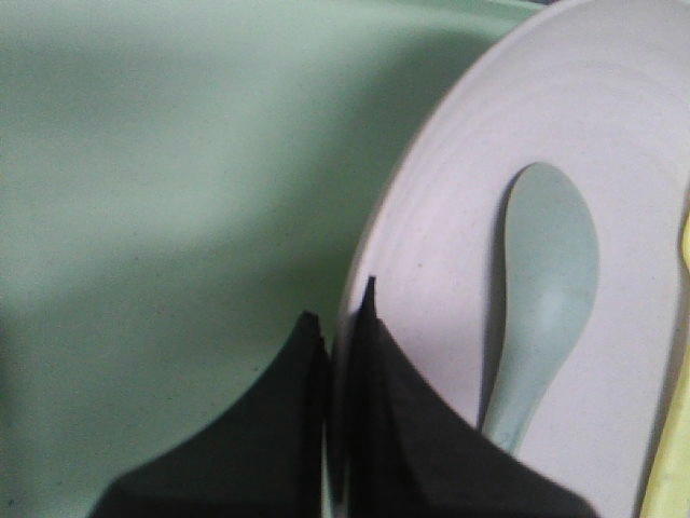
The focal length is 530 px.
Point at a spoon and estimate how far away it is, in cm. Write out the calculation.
Location: (552, 248)
Endpoints: (533, 412), (560, 171)
Apparent size = sqrt((560 - 533)^2 + (412 - 171)^2) = 243 px
Physical size: about 8.3 cm
Distance from the camera = focal length * physical size / apparent size = 530 * 8.3 / 243 = 18.1 cm
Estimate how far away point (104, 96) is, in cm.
15.5
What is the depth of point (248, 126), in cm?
17.7
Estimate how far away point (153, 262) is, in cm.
15.7
